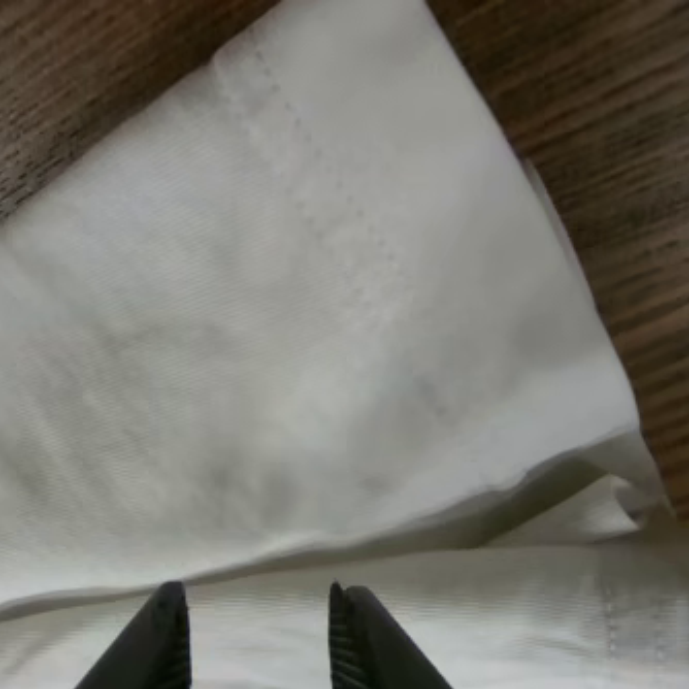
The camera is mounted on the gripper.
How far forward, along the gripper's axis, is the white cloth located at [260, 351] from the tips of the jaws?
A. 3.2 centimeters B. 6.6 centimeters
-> A.
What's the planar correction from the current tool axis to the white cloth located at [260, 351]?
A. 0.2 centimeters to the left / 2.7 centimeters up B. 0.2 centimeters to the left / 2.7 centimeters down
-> A.
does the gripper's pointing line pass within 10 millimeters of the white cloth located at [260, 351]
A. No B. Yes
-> A.
